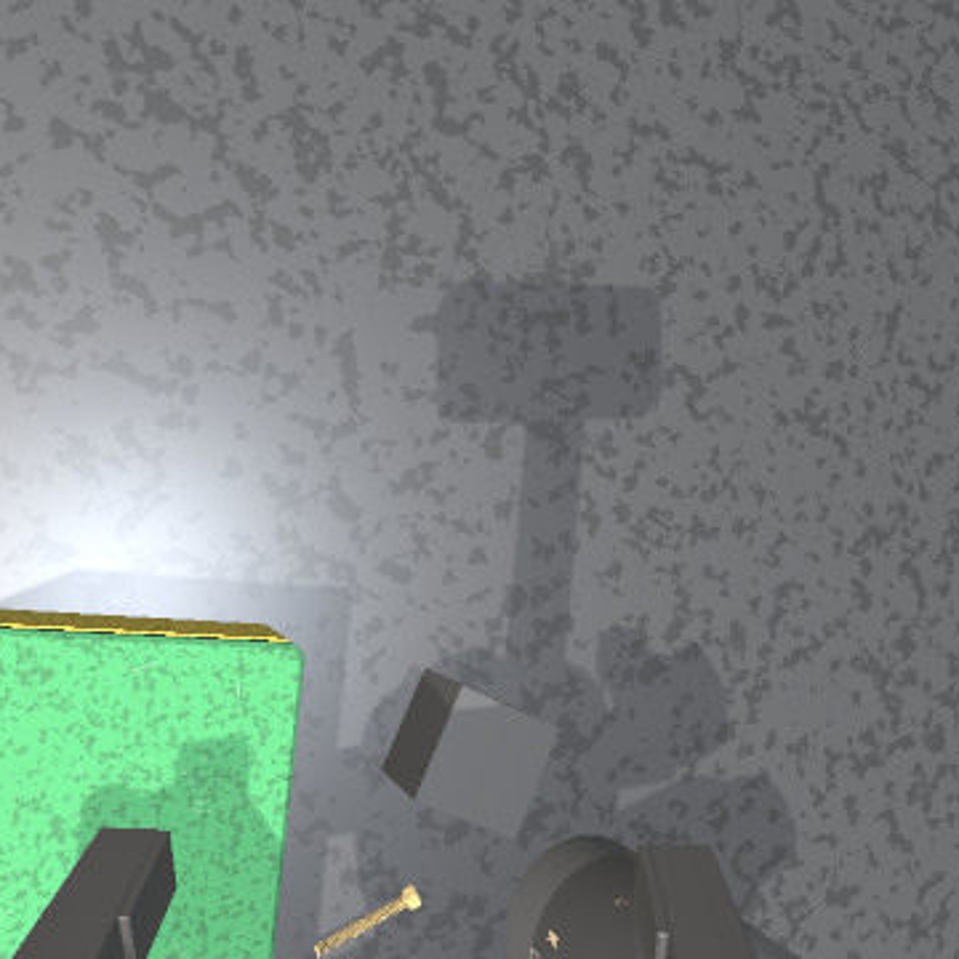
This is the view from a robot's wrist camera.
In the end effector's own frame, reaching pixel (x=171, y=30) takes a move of 60 mm left, 122 mm up and 120 mm forward.
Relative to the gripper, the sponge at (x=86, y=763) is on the left.
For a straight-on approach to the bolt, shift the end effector 14 mm left and 68 mm down.
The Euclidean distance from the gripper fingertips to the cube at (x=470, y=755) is 63 mm.
